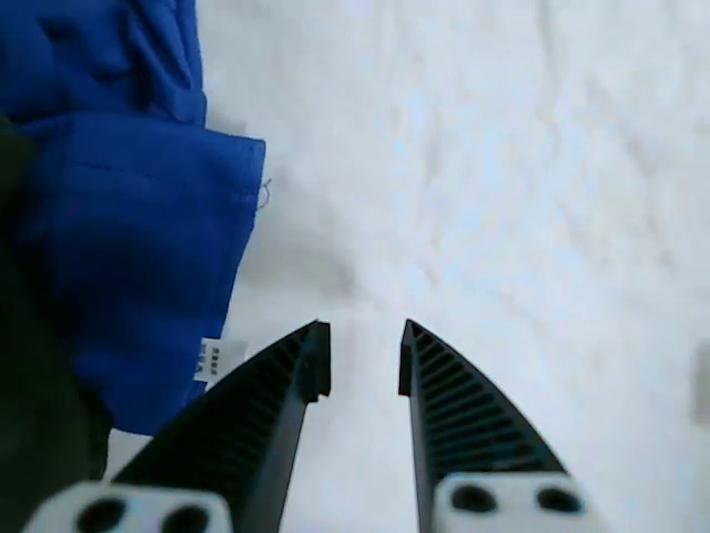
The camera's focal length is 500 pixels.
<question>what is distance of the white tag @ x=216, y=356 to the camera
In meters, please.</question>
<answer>0.142m</answer>
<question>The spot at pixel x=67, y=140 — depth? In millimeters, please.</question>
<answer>104mm</answer>
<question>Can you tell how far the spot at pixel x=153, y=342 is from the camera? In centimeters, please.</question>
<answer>13.3cm</answer>
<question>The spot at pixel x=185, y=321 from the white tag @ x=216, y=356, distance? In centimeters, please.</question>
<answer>1.6cm</answer>
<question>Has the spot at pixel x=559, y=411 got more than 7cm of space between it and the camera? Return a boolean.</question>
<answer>True</answer>
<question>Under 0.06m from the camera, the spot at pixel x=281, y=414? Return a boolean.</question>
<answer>False</answer>
